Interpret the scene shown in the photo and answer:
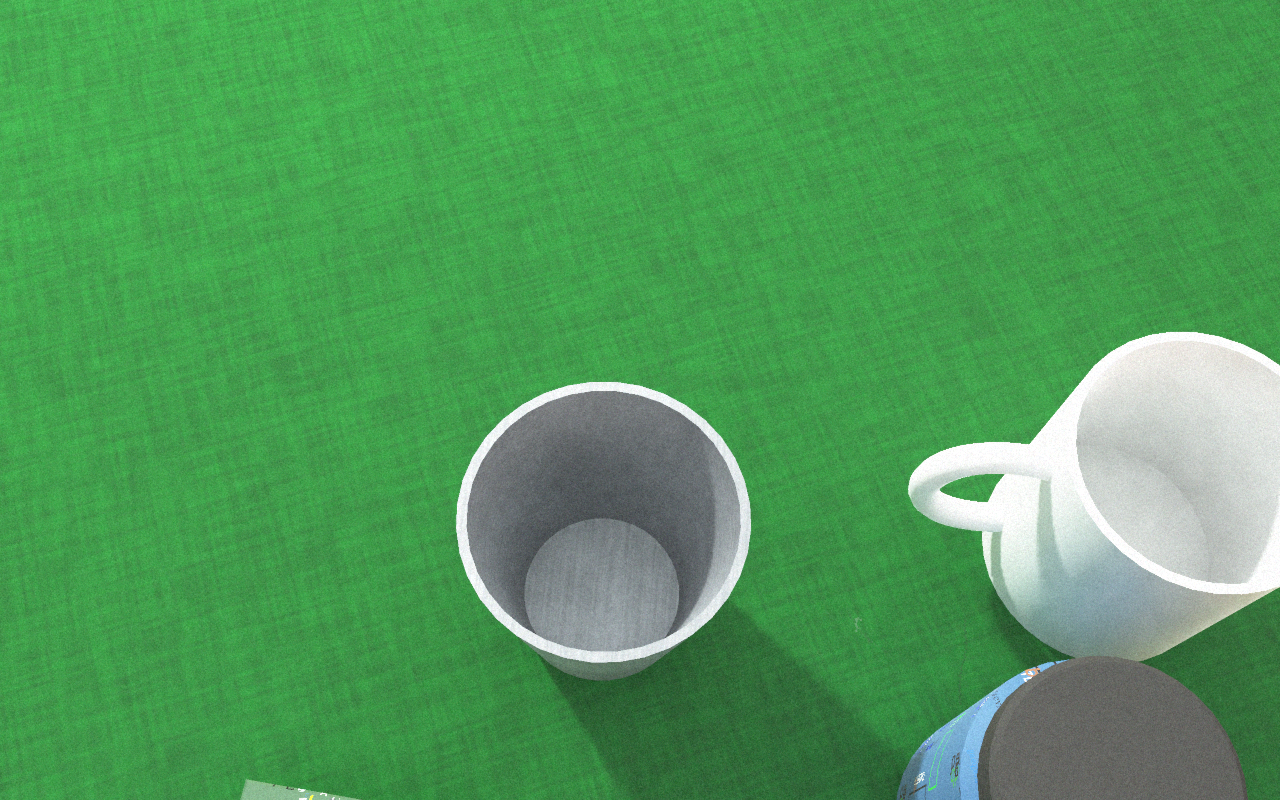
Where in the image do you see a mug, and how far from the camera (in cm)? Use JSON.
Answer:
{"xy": [1152, 482], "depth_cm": 48.4}

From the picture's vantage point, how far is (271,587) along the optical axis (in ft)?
1.513

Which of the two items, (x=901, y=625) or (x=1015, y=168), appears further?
(x=1015, y=168)

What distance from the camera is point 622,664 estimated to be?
0.381m

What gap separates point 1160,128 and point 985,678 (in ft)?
0.816

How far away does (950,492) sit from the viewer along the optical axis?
0.484 meters

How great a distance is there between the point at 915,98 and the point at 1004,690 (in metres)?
0.279

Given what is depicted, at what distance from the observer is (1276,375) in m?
0.405

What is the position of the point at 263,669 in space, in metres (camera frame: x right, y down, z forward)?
(-0.128, 0.091, 0.450)

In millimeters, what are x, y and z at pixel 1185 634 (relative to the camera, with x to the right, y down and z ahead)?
(175, 75, 425)

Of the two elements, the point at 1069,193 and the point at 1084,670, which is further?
the point at 1069,193

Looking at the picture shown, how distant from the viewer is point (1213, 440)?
450 millimetres

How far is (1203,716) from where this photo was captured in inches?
13.62

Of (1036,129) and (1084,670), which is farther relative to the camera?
(1036,129)

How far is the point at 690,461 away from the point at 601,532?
0.226 feet

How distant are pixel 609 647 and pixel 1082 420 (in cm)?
18.2

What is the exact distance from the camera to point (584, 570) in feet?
1.520

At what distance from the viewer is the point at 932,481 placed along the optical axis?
42.0cm
